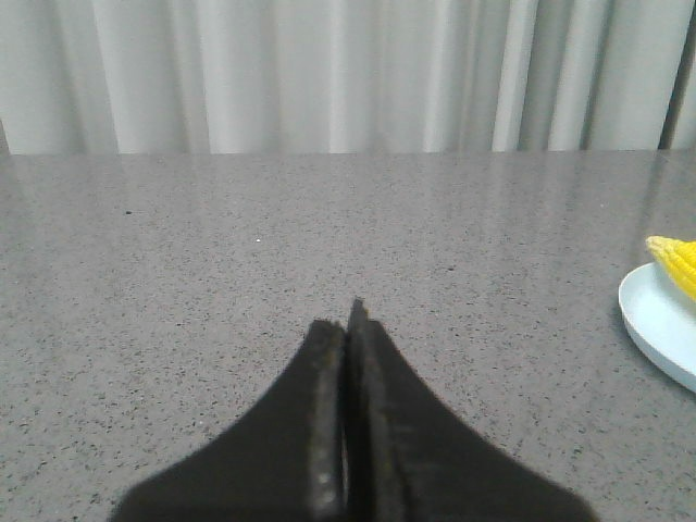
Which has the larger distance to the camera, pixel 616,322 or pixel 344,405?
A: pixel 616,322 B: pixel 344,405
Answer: A
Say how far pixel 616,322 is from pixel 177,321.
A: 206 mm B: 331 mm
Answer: B
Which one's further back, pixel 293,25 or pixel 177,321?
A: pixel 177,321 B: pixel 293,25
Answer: B
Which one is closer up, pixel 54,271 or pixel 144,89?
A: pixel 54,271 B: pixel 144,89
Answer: A
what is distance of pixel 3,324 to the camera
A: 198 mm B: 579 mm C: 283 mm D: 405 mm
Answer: D
